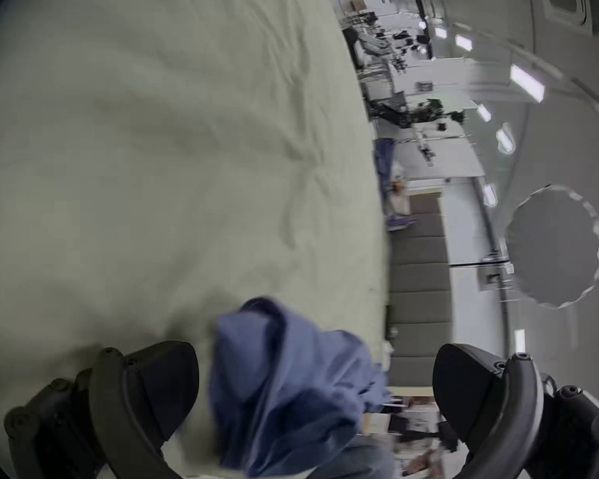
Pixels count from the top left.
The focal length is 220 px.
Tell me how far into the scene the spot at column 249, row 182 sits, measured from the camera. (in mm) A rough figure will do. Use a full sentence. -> Relative to the camera, the spot at column 249, row 182 sits at a depth of 139 mm.
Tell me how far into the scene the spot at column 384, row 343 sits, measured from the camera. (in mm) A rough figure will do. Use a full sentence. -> Relative to the camera, the spot at column 384, row 343 sits at a depth of 862 mm.
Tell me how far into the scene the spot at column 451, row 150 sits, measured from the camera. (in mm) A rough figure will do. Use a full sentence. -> Relative to the camera, the spot at column 451, row 150 sits at a depth of 2633 mm.
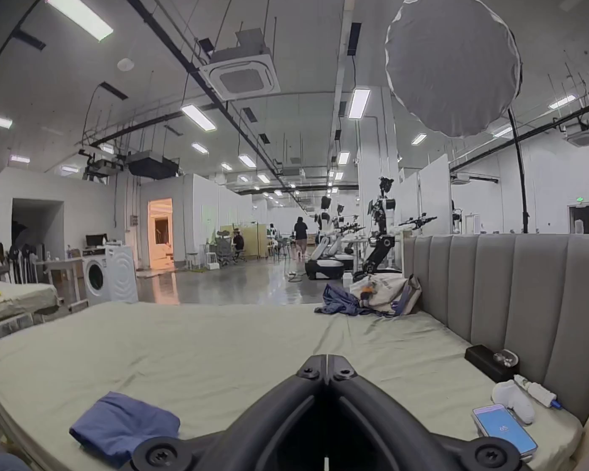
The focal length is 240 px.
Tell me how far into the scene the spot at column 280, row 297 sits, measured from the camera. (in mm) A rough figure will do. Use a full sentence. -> Relative to the camera, the spot at column 280, row 297 sits at a depth of 3331 mm.
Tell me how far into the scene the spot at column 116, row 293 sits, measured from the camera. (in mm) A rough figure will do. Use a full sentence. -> Relative to the camera, the spot at column 116, row 293 sits at a depth of 2582 mm.
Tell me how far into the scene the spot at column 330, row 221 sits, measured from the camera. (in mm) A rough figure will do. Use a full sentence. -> Relative to the camera, the spot at column 330, row 221 sits at a depth of 4496 mm.
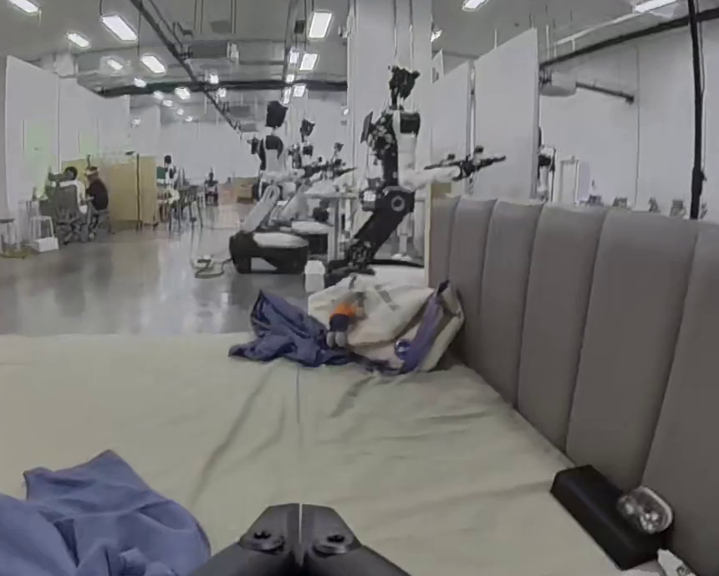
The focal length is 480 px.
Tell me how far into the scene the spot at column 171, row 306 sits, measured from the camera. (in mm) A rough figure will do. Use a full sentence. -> Relative to the camera, the spot at column 171, row 306 sits at a depth of 3228 mm.
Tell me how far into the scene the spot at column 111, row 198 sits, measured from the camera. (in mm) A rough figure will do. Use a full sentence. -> Relative to the camera, the spot at column 111, row 198 sits at a depth of 6689 mm.
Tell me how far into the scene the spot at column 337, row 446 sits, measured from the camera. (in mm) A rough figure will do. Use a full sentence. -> Relative to the camera, the spot at column 337, row 446 sits at a depth of 660 mm.
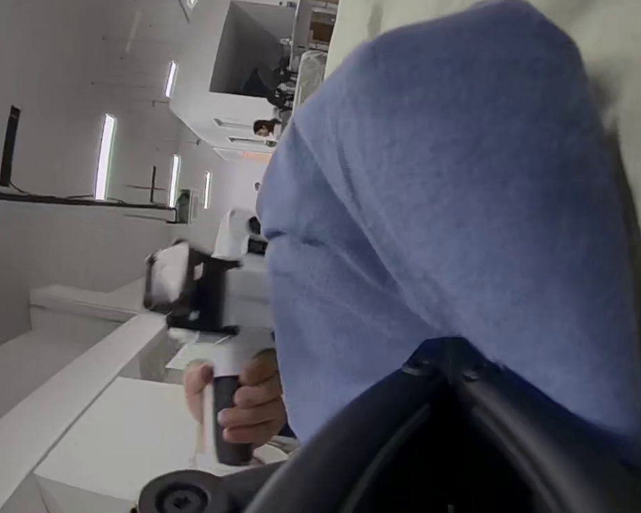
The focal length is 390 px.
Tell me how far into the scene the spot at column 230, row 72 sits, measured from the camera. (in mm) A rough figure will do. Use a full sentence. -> Relative to the camera, the spot at column 230, row 72 sits at a depth of 7216 mm.
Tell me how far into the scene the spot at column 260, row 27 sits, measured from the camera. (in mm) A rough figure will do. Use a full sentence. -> Relative to the camera, the spot at column 260, row 27 sits at a depth of 7129 mm.
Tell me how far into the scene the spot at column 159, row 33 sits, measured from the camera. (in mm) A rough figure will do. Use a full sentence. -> Relative to the camera, the spot at column 159, row 33 sits at a depth of 6973 mm.
